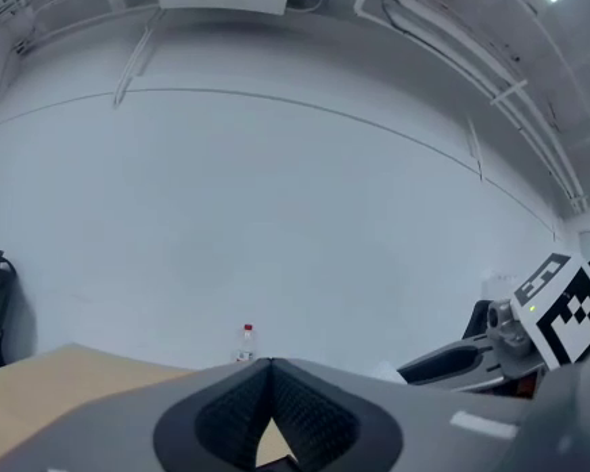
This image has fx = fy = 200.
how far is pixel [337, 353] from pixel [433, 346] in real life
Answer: 65.2 centimeters
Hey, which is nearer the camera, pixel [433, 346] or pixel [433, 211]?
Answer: Pixel [433, 346]
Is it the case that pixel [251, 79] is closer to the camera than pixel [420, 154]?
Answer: Yes
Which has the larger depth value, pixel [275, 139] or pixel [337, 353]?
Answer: Pixel [275, 139]
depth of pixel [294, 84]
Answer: 113.6 centimeters
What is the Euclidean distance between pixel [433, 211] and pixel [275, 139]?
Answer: 103.2 centimeters
